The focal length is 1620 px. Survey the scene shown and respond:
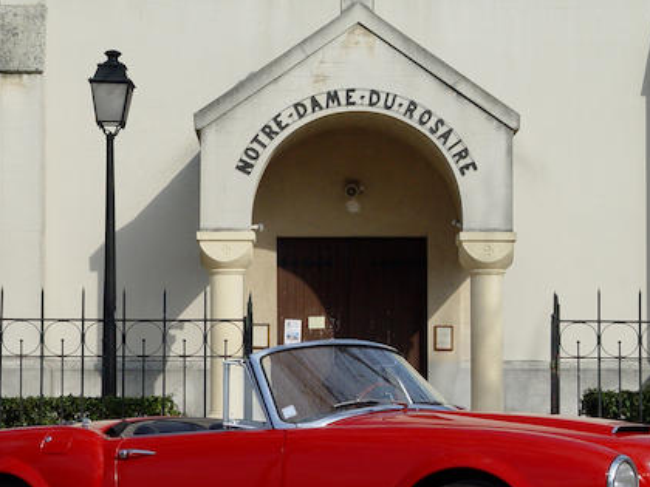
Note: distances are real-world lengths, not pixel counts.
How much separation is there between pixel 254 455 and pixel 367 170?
41.7ft

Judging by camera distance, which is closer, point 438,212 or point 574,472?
point 574,472

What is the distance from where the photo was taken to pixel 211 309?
1819 centimetres

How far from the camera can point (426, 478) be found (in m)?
7.33

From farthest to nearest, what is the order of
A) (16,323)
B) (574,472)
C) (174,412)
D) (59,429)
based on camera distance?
(16,323)
(174,412)
(59,429)
(574,472)

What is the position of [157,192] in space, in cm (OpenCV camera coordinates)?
(-207, -63, 2001)

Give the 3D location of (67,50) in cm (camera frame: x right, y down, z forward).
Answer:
(-320, -240, 2018)

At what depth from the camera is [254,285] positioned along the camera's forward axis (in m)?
20.1

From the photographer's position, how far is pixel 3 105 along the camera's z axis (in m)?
19.8

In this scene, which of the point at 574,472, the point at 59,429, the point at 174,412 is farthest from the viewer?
the point at 174,412

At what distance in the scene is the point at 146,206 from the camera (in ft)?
65.6

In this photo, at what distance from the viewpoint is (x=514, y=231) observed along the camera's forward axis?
1916 centimetres

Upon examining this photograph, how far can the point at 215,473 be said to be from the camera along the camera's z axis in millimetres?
7800

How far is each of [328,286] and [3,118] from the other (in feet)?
14.7

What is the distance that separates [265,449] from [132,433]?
1.07 m

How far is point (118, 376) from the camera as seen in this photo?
1947cm

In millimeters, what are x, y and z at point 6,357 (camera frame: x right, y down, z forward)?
(-3794, 1366, 19282)

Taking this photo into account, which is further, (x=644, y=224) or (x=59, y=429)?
(x=644, y=224)

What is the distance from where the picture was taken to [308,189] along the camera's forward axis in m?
20.3

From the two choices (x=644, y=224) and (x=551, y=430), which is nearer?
(x=551, y=430)

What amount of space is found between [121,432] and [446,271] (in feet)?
39.0

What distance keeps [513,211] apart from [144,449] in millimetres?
11101

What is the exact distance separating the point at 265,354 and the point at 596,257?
1231 centimetres
